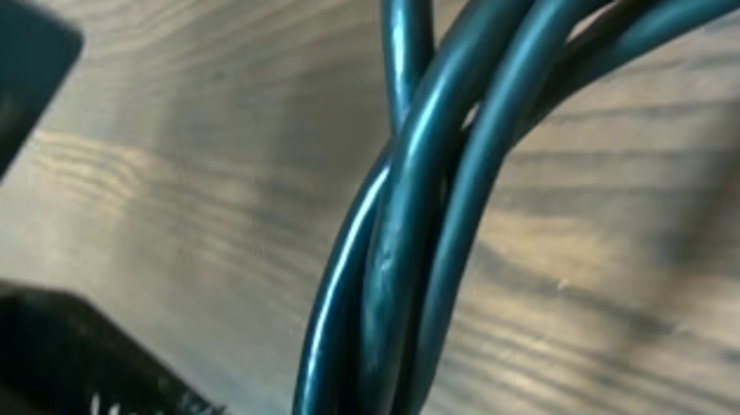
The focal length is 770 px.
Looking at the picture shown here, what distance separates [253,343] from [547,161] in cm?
12.8

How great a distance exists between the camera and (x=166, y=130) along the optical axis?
0.968 feet

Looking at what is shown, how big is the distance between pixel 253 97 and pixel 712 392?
16.0cm

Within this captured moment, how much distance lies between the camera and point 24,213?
483 mm

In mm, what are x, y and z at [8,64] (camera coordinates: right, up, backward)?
(-64, 25, -132)

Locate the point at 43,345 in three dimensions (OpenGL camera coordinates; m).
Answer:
(-0.068, -0.028, -0.153)

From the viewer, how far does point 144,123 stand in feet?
1.028

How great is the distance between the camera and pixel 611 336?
5.45 inches

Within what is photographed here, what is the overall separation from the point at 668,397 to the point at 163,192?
0.217 meters

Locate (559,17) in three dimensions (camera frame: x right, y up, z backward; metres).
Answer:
(0.019, 0.019, -0.077)

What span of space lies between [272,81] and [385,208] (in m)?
0.157

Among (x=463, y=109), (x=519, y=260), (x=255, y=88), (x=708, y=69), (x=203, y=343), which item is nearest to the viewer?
(x=463, y=109)

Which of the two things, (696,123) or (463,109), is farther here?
(696,123)

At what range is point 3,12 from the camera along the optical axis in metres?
0.124

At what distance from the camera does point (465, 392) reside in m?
0.168

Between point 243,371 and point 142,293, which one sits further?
point 142,293

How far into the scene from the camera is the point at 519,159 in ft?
0.507

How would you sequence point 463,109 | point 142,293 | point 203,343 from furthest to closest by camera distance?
point 142,293
point 203,343
point 463,109

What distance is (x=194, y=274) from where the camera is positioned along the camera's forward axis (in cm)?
27.7

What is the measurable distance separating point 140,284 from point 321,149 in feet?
0.482

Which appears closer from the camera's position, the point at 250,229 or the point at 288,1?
the point at 288,1

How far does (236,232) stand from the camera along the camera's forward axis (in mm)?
250
